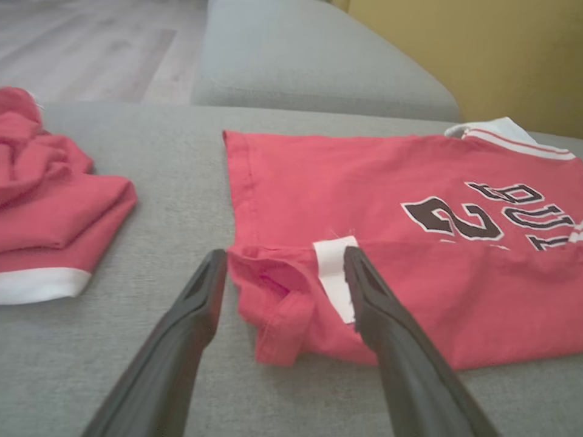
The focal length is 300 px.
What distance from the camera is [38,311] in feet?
0.495

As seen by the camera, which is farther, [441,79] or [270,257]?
[441,79]

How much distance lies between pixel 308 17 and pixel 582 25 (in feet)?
2.340

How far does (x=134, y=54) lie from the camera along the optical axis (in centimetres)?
157.1

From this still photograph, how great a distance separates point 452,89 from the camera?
2.350ft

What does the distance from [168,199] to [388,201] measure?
0.173 m

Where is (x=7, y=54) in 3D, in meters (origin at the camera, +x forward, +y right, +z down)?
(1.362, -1.378, -0.800)

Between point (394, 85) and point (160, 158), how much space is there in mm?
516

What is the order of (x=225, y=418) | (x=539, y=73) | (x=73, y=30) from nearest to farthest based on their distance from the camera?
(x=225, y=418) < (x=539, y=73) < (x=73, y=30)

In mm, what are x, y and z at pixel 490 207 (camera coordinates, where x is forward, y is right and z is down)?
(261, 174, -9)

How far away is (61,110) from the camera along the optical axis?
321 millimetres

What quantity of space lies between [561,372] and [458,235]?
10.4cm

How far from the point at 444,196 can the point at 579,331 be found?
130 millimetres

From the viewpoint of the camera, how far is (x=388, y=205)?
24.1 cm

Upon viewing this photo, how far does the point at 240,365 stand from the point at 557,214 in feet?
0.972

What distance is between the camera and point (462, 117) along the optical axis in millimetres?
678

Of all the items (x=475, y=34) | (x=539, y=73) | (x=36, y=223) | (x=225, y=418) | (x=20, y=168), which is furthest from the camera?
(x=475, y=34)

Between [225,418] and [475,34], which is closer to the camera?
[225,418]

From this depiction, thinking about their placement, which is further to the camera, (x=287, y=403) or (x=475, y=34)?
(x=475, y=34)

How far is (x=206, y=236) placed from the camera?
202mm

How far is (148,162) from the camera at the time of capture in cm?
25.7

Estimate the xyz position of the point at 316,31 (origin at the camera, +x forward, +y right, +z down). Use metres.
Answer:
(0.810, 0.066, -0.503)

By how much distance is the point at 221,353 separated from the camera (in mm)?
151
